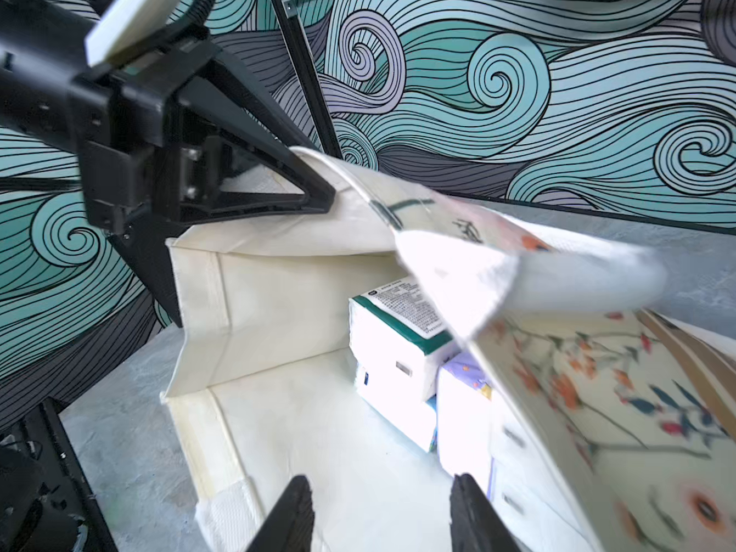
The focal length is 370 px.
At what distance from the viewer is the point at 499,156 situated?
68.5 cm

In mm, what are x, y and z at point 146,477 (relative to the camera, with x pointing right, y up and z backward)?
(-270, -230, -452)

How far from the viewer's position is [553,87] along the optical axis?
0.57 m

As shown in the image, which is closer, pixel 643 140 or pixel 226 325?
pixel 226 325

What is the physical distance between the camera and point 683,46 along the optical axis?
45.0 centimetres

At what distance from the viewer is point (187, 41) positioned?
178mm

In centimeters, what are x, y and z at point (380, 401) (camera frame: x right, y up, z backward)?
(1.2, -10.6, -33.3)

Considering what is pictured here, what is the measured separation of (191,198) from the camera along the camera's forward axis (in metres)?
0.19

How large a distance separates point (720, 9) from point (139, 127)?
59.9cm

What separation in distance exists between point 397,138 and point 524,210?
0.31 meters

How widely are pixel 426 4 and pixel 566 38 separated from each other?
230 millimetres

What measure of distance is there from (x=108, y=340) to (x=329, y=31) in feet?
2.28

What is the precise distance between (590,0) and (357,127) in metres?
0.49

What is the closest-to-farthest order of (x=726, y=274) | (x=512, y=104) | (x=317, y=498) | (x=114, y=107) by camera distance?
(x=114, y=107) → (x=317, y=498) → (x=726, y=274) → (x=512, y=104)

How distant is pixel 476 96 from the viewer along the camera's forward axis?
65.3 centimetres

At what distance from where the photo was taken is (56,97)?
161 mm

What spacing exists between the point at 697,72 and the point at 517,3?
0.25 m

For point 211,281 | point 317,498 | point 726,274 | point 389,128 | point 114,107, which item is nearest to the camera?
point 114,107

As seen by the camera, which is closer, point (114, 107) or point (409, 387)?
point (114, 107)

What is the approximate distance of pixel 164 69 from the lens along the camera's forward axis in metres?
0.16

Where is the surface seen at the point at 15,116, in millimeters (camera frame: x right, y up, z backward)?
(-157, 66, -168)

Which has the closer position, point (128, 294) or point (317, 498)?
point (317, 498)

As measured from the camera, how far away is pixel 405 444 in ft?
1.07
